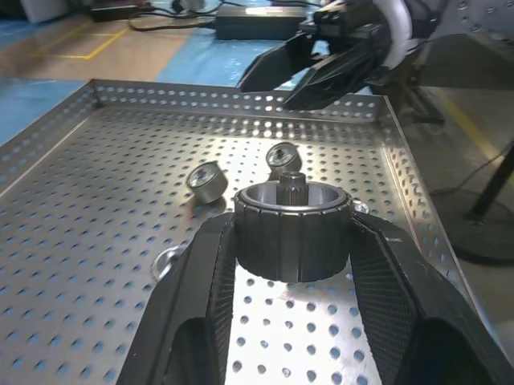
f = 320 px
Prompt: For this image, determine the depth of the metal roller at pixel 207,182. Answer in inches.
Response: 11.0 in

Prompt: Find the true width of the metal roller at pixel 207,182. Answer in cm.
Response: 3.2 cm

